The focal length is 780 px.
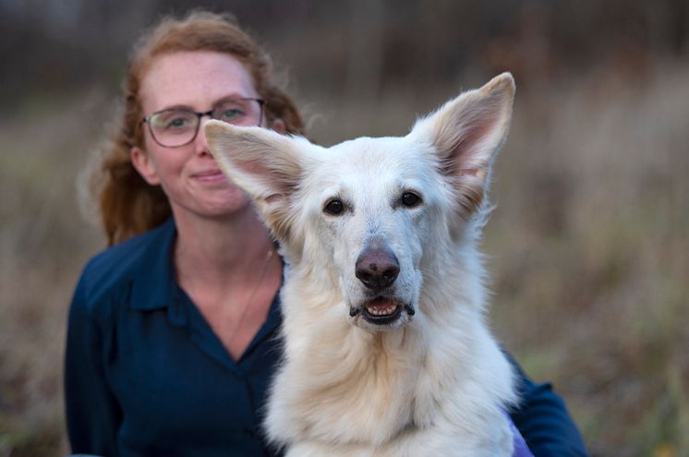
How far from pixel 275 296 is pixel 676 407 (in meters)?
2.28

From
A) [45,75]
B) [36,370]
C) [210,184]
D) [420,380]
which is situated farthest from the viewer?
[45,75]

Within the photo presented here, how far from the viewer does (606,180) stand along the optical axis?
690cm

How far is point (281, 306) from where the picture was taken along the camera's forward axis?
9.23 ft

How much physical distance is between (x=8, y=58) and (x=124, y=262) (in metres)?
10.5

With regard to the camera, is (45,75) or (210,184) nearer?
(210,184)

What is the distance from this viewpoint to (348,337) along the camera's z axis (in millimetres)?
2543

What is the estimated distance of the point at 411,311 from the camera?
2.26 m

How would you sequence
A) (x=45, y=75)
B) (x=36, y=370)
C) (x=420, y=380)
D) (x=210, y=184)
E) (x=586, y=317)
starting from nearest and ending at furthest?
(x=420, y=380) → (x=210, y=184) → (x=36, y=370) → (x=586, y=317) → (x=45, y=75)

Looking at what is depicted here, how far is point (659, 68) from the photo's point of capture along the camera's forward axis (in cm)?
905

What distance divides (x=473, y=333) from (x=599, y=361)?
9.23 feet

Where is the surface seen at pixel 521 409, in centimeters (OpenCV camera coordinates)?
(66, 68, 291)

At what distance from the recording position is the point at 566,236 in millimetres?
6691

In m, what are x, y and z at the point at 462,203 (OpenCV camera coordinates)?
(0.39, -0.08, 2.61)

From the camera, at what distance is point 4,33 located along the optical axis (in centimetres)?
1247

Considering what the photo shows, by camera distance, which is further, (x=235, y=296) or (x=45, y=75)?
(x=45, y=75)

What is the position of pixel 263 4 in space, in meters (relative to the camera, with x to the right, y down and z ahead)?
(-1.76, -4.90, 16.97)

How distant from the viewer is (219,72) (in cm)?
312

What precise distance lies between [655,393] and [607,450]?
71cm

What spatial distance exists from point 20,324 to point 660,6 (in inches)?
369

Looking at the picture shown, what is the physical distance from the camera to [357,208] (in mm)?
2379

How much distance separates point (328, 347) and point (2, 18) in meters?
12.1

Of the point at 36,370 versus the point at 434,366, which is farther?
the point at 36,370
